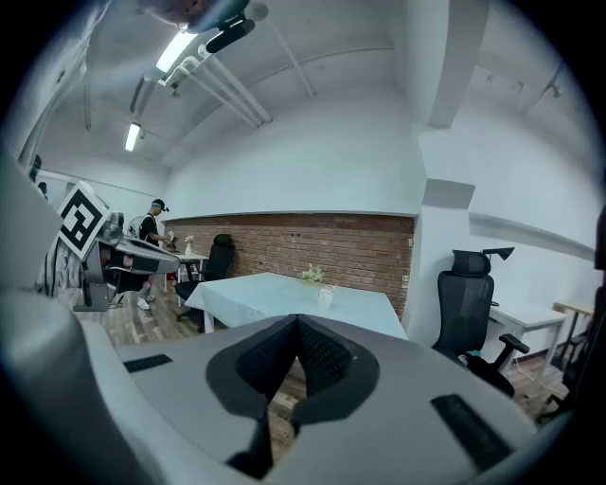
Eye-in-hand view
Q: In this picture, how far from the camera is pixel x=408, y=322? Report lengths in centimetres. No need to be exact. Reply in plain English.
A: In camera coordinates, pixel x=408, y=322 has a depth of 84 centimetres.
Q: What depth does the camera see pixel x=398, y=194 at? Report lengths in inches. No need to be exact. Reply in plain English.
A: Pixel x=398, y=194 is at a depth of 38 inches.
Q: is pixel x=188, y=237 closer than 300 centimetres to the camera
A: Yes
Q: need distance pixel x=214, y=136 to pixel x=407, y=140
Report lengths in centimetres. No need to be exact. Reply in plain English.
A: Pixel x=214, y=136 and pixel x=407, y=140 are 321 centimetres apart.
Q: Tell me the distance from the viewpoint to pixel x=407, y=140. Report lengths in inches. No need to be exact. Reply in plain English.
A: Seen from the camera, pixel x=407, y=140 lies at a depth of 37 inches.
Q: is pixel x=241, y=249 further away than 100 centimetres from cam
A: Yes
